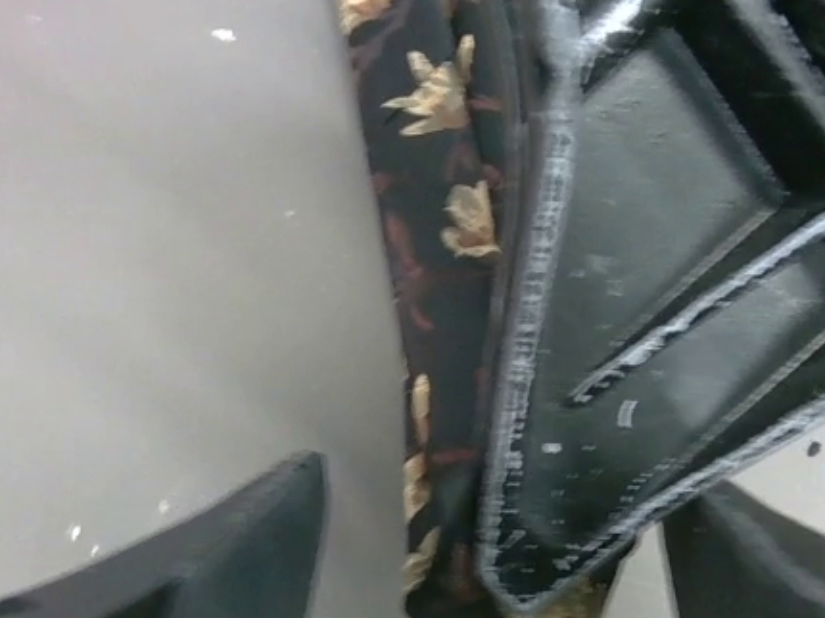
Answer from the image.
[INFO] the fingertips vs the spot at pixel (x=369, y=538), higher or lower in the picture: higher
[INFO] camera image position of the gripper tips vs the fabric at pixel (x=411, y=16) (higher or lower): lower
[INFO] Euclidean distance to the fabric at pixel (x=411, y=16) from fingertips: 13.6 centimetres
